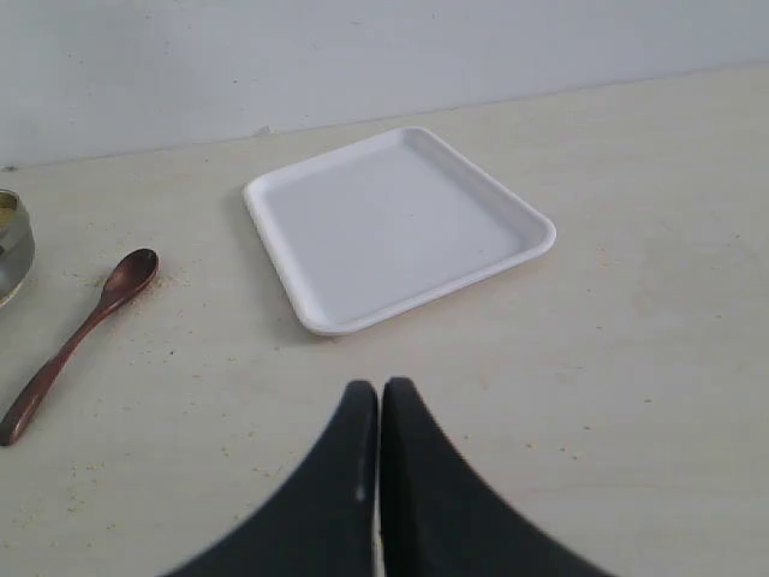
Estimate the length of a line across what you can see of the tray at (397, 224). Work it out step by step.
Real size ≈ 19.7 cm
Edges: (274, 267), (493, 179)
Apparent size = √((493 - 274)² + (267 - 179)²) = 236 px
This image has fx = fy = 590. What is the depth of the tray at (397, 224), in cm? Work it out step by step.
Distance from the camera = focal length × real size / apparent size = 590 × 19.7 / 236 = 49.2 cm
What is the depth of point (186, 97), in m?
0.67
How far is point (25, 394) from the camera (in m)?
0.38
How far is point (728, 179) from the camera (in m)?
0.46
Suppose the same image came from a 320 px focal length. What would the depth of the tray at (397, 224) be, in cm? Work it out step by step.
Distance from the camera = focal length × real size / apparent size = 320 × 19.7 / 236 = 26.7 cm
